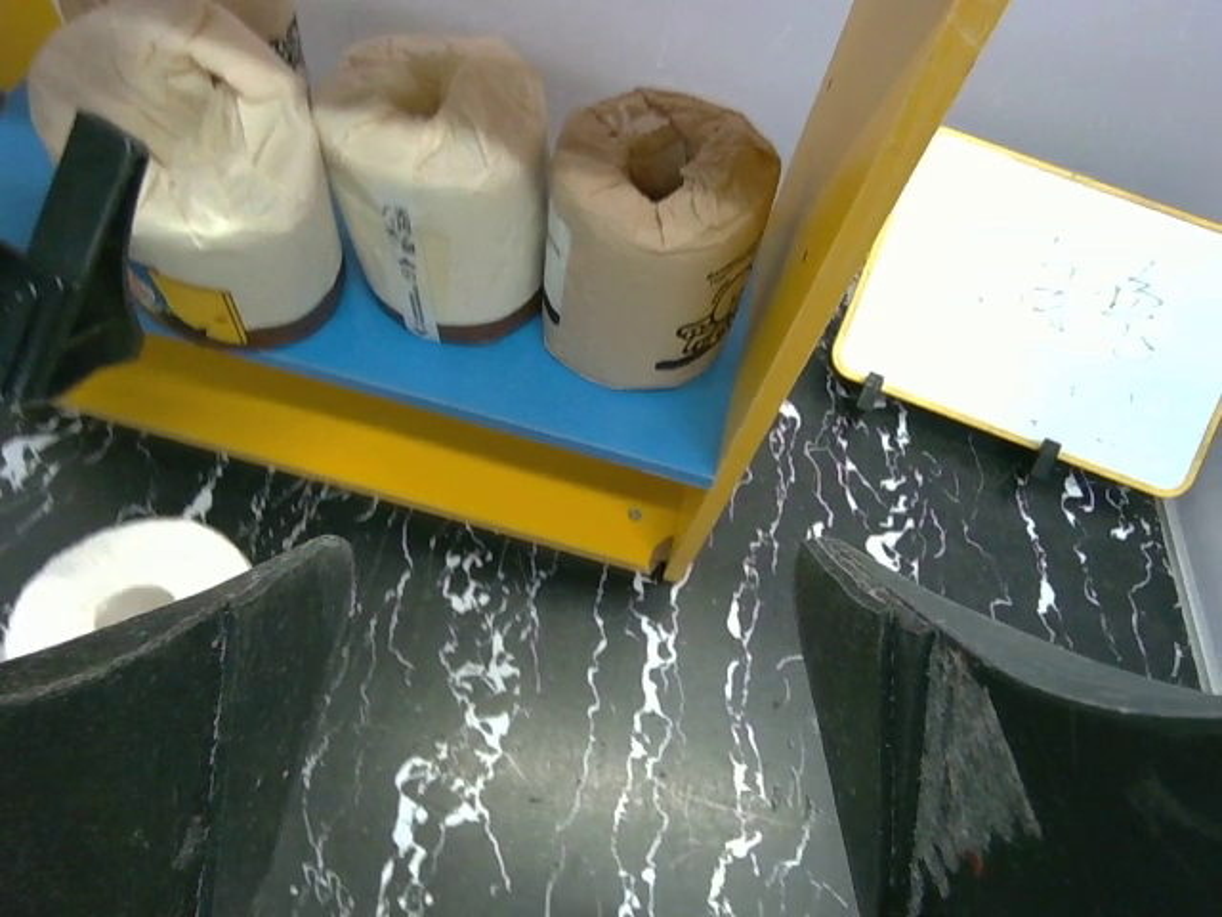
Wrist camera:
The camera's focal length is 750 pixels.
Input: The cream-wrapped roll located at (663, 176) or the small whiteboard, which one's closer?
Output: the cream-wrapped roll
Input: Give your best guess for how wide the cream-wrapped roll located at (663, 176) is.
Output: 9.6 cm
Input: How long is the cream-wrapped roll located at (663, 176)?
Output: 14.7 cm
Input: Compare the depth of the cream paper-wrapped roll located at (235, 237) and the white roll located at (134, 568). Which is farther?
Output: the white roll
